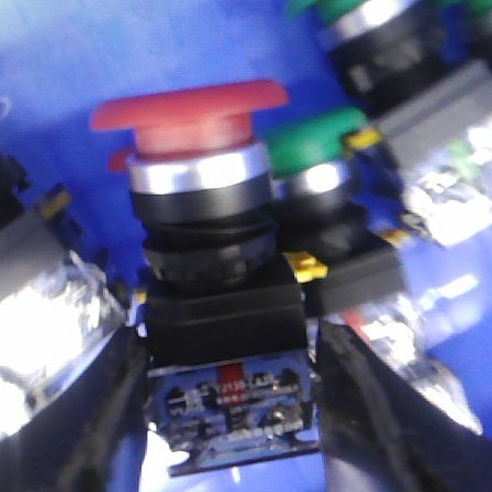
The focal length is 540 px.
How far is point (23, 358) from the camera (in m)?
0.143
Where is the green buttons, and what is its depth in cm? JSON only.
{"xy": [311, 137], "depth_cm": 13.7}
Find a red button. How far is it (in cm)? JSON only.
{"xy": [195, 122], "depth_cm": 10.0}
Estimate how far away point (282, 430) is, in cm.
12.3
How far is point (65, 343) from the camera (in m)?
0.144
